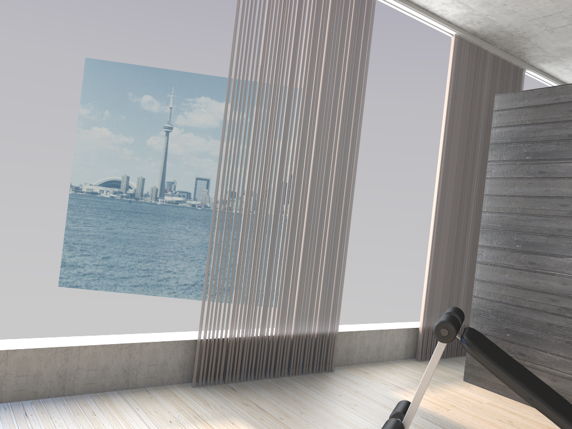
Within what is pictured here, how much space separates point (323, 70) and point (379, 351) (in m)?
2.18

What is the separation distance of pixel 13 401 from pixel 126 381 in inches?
21.8

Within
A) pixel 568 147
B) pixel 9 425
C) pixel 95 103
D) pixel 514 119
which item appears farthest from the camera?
pixel 95 103

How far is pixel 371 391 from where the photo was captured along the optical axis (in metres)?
3.20

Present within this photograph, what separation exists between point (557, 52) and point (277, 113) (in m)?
2.81

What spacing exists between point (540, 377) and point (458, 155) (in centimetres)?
187

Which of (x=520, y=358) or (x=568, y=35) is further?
(x=568, y=35)

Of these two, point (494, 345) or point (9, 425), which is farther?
point (9, 425)

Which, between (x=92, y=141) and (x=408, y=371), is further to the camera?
(x=92, y=141)

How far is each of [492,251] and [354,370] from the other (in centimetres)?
133

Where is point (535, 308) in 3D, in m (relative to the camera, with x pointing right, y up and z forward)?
(1.66, -0.62, 3.30)

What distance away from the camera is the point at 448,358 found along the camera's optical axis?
4.31 meters

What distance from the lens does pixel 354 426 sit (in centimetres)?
261

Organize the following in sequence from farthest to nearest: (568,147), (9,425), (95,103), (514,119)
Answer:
(95,103)
(514,119)
(568,147)
(9,425)

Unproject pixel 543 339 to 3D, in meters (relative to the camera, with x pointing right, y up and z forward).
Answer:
(1.68, -0.82, 3.24)

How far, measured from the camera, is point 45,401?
2471mm

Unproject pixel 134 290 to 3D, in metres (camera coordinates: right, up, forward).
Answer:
(-9.78, -4.88, 31.93)

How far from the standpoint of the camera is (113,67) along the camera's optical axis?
3178 cm

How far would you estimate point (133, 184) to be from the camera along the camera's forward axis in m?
31.9

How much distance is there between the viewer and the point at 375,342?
12.7 feet

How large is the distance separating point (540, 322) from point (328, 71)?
2.18 metres

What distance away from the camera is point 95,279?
31.7 metres

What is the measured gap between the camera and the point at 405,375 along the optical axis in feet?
12.0
